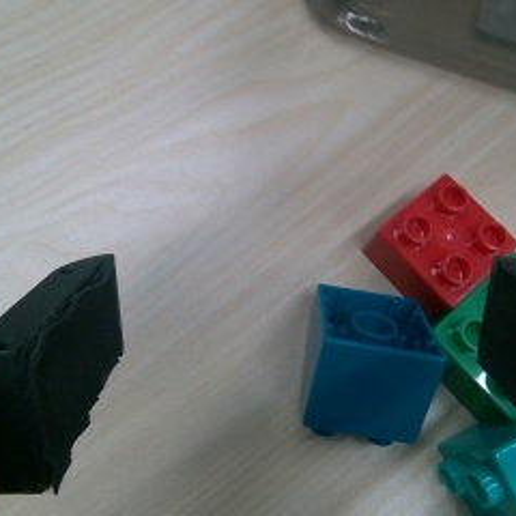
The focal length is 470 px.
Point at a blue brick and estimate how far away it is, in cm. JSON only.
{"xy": [375, 362], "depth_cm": 11.7}
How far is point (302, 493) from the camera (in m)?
0.133
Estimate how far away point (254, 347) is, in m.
0.146
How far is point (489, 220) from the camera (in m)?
0.141
